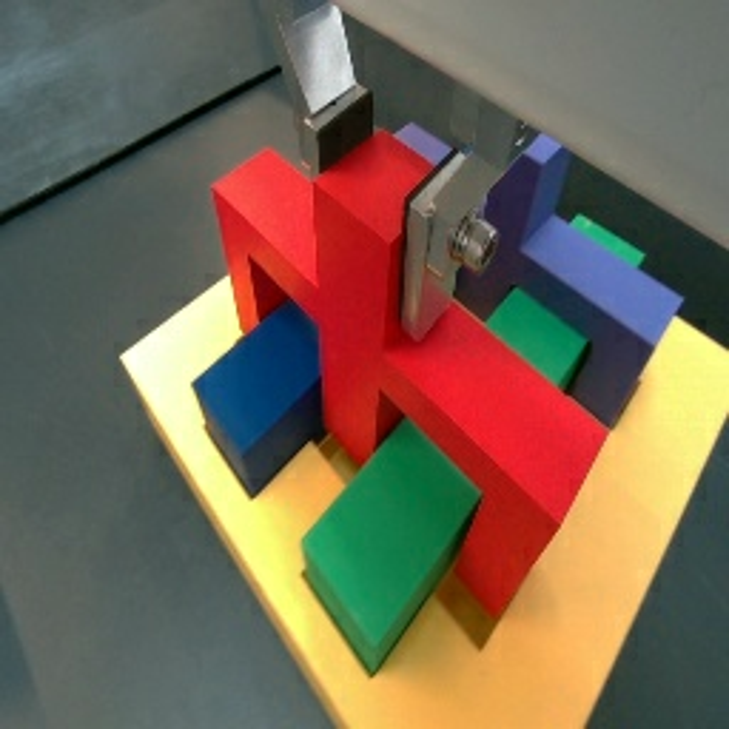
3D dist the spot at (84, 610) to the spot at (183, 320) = 12.1cm
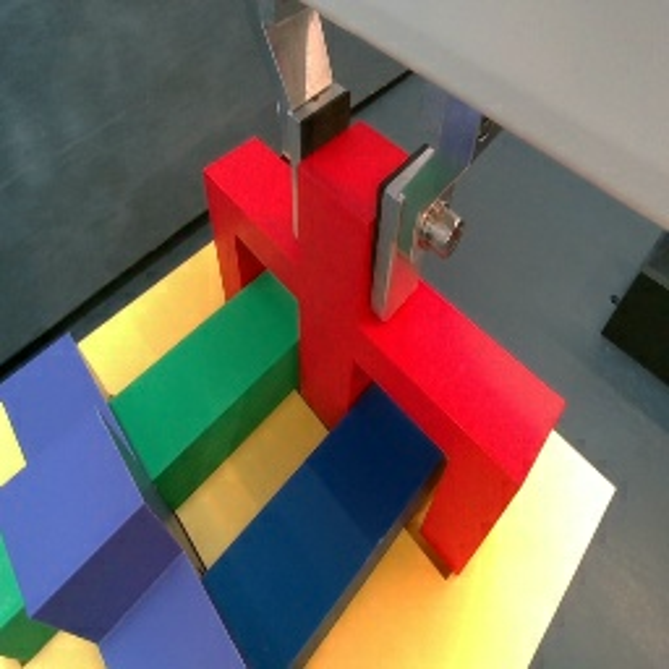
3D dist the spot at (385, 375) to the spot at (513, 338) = 18.8cm
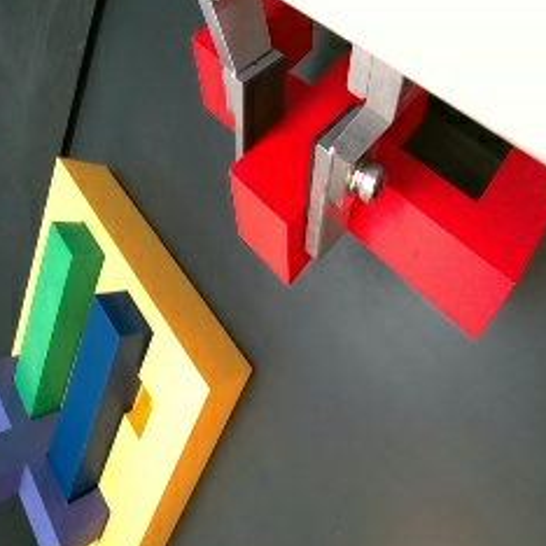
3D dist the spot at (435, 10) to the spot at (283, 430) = 24.8cm
